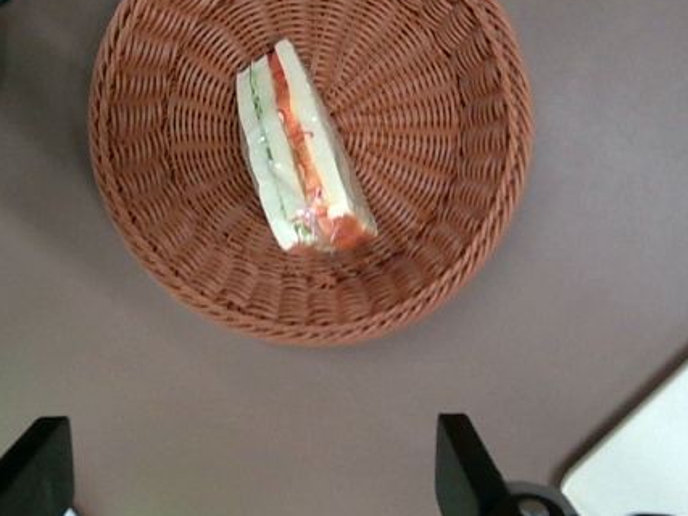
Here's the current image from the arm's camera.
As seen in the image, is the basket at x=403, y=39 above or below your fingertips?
The basket at x=403, y=39 appears above the fingertips in the image.
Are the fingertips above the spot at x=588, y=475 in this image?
Yes.
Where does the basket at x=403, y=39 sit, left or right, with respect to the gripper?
Going by the photo, right.
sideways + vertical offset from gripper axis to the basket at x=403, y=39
Move 6.1 cm right and 12.9 cm up.
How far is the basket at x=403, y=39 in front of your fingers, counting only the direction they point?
Looks like 29.4 cm.
